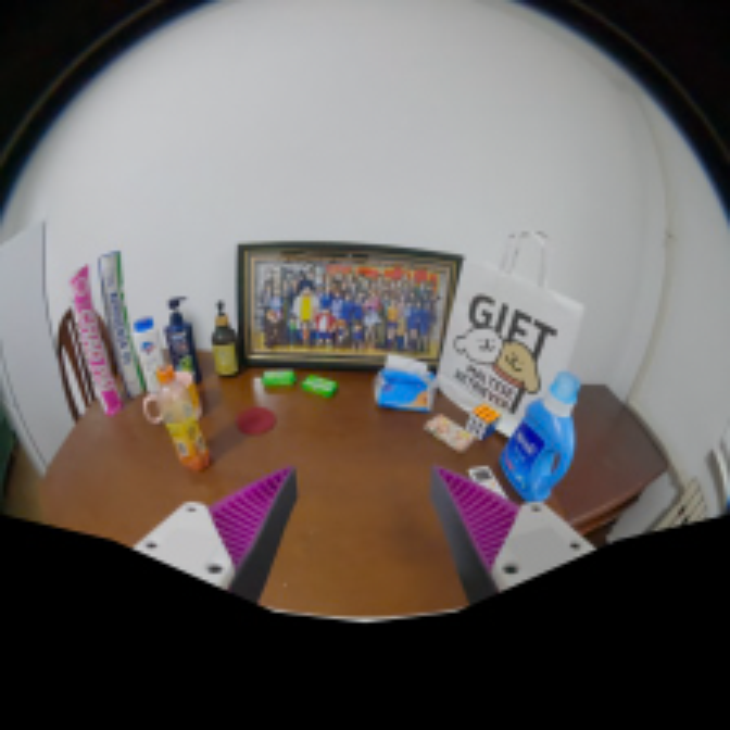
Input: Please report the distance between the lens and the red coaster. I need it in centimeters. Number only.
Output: 58.7
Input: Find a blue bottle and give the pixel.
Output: column 545, row 441
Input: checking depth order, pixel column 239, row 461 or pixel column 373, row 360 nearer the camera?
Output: pixel column 239, row 461
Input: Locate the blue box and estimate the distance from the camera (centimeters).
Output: column 402, row 386, 68.0 cm
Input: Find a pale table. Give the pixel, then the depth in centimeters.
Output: Not in this picture
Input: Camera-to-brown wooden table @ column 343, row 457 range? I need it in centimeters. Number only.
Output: 53.0
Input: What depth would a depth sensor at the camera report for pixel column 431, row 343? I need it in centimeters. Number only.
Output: 82.5
